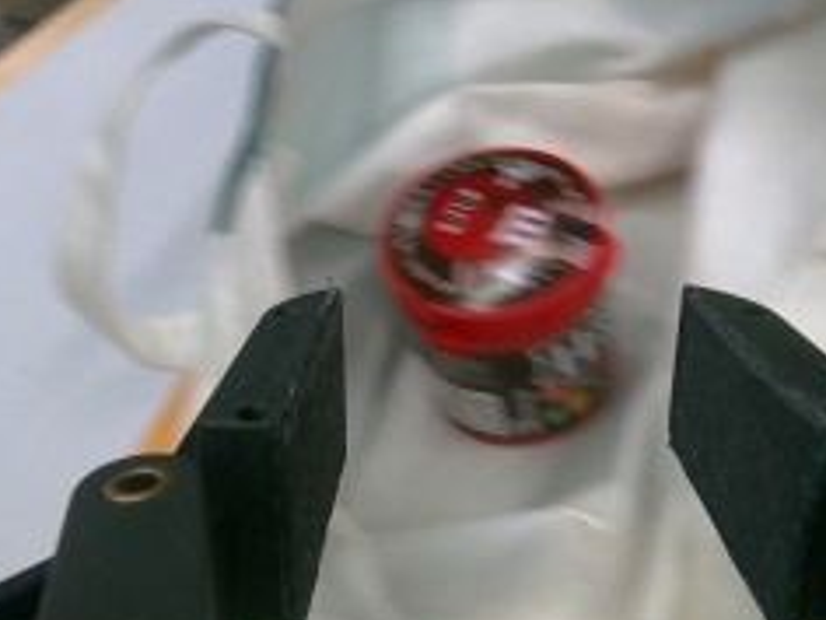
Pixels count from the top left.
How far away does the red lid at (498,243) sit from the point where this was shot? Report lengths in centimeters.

Roughly 20.5cm from the viewpoint.

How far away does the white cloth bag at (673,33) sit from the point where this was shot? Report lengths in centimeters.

Roughly 26.3cm from the viewpoint.

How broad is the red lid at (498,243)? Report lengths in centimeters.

About 6.1cm.

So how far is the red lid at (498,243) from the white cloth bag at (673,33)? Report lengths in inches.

About 4.6in.

